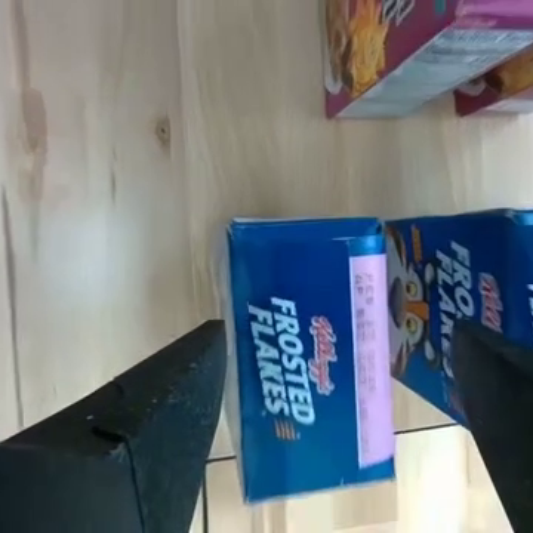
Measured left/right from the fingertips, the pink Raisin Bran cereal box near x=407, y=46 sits 23 mm to the right.
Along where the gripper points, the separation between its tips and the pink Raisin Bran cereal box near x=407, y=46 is 78 mm.
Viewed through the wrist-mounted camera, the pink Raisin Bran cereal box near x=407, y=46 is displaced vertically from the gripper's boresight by 67 mm up.
